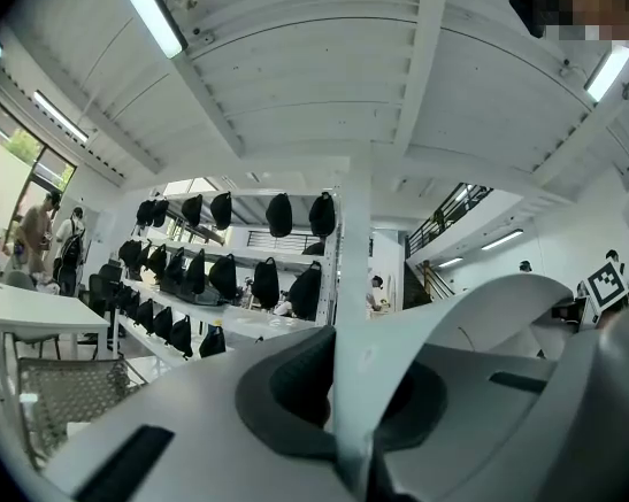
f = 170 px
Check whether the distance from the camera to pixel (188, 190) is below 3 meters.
no
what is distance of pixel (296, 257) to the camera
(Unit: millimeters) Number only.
924
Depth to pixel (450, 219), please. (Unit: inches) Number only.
157.9
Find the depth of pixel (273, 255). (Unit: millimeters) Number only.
946
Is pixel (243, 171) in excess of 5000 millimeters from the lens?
no
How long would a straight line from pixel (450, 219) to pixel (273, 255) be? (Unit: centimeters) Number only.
513.1
